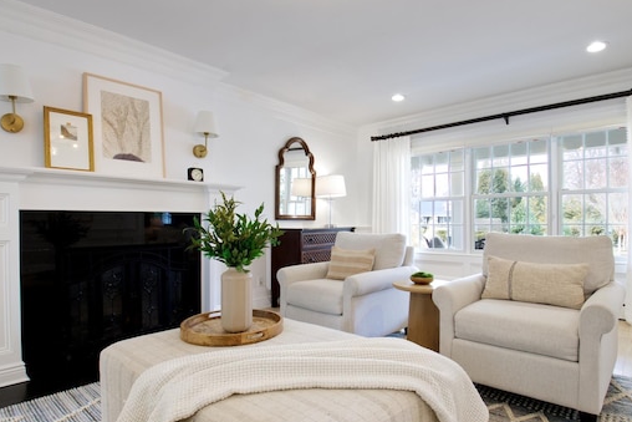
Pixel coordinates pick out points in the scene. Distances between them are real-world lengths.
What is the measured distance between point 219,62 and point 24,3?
4.54ft

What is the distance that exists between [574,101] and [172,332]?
4.27 m

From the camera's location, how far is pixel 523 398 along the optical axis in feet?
6.78

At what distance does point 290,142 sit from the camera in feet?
15.8

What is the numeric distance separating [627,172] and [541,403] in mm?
2885

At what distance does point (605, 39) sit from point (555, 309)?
233 centimetres

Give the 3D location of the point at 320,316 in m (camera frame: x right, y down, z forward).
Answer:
(0.04, 0.83, 2.98)

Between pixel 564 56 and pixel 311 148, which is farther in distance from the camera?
pixel 311 148

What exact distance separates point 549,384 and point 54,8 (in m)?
3.75

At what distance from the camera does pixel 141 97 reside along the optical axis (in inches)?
130

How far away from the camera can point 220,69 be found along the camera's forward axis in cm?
372

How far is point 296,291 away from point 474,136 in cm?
309

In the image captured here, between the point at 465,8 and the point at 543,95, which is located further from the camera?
the point at 543,95

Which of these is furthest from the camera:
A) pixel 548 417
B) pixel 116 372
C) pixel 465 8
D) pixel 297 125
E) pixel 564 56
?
pixel 297 125

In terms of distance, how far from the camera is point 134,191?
3193 mm

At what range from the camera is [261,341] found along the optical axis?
1.69 meters

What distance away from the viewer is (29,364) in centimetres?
262

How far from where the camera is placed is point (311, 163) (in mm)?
5083

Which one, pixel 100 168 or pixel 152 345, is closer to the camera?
pixel 152 345

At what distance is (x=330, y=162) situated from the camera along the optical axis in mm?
5408

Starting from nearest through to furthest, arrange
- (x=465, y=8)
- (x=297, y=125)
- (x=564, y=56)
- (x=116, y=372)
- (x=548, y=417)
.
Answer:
(x=116, y=372) → (x=548, y=417) → (x=465, y=8) → (x=564, y=56) → (x=297, y=125)

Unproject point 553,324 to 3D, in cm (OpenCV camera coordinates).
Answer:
(118, 57, 186)

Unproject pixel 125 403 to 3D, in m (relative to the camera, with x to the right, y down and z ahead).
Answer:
(-0.67, 0.68, 1.37)
